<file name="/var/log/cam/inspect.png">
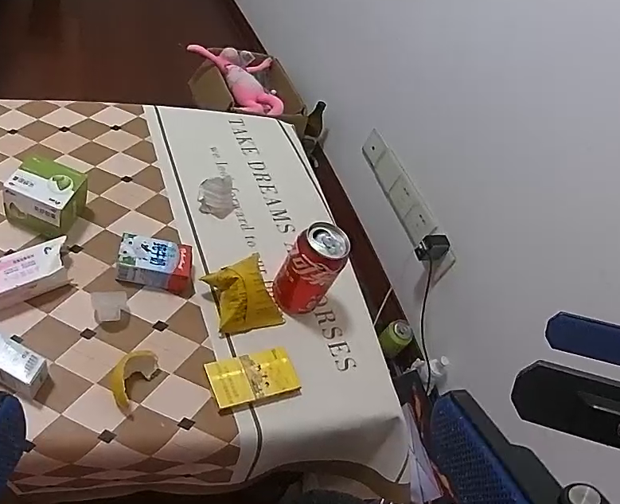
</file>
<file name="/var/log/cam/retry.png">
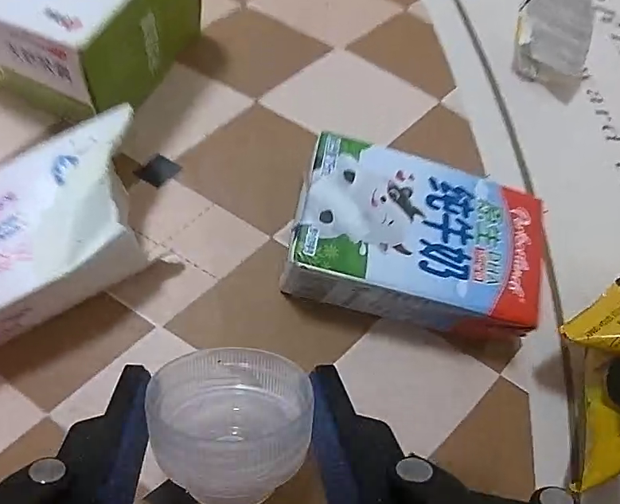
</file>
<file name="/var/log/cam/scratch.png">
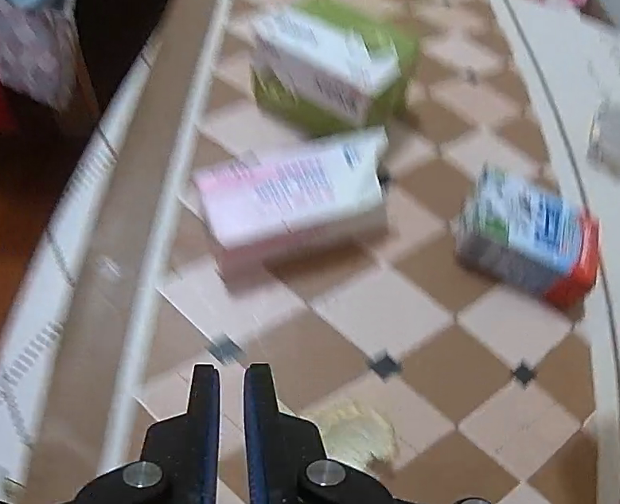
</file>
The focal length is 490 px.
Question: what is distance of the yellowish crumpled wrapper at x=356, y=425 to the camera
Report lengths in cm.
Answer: About 23.2 cm

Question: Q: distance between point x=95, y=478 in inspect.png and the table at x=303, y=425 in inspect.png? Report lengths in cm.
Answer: About 24.0 cm

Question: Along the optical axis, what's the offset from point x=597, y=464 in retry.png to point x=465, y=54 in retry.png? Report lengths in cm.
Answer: About 7.4 cm

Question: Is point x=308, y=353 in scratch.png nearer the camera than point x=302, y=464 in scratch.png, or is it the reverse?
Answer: Point x=302, y=464 in scratch.png

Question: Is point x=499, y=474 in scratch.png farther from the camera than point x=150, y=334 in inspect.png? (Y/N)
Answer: N

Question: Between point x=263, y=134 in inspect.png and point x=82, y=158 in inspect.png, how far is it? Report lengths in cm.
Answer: About 32.0 cm

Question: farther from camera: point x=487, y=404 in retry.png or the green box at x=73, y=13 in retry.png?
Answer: Point x=487, y=404 in retry.png

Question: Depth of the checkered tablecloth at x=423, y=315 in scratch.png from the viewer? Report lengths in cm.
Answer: About 26.5 cm

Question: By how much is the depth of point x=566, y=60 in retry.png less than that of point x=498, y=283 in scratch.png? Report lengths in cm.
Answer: 6.6 cm

